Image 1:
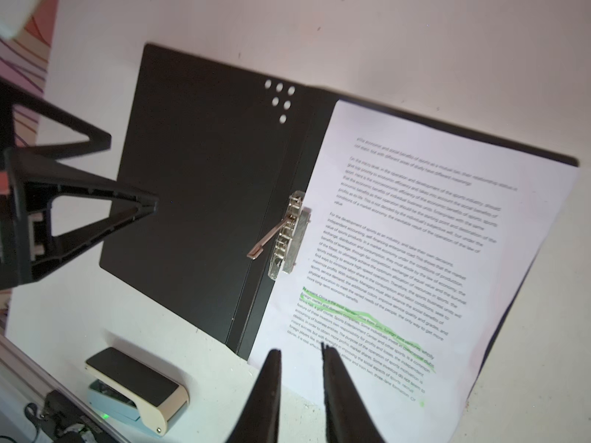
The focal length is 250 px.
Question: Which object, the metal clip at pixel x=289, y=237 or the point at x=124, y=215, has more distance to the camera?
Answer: metal clip at pixel x=289, y=237

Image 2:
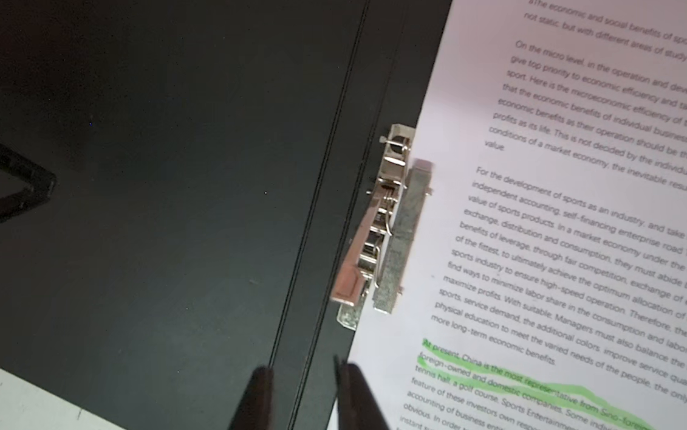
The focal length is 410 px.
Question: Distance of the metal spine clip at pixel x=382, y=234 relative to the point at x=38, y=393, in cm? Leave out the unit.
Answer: 23.4

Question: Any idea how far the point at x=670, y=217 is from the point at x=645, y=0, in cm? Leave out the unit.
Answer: 9.5

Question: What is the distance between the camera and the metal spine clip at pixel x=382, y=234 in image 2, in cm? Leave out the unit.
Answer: 21.9

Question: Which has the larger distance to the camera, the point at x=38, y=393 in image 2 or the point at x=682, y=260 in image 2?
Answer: point at x=38, y=393 in image 2

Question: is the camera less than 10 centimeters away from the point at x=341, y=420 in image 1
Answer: Yes.

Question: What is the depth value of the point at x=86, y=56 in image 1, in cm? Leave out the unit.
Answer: 37.1

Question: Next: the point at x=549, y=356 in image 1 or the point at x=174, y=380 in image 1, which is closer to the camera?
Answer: point at x=549, y=356 in image 1

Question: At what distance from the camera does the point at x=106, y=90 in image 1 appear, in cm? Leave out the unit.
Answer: 36.2

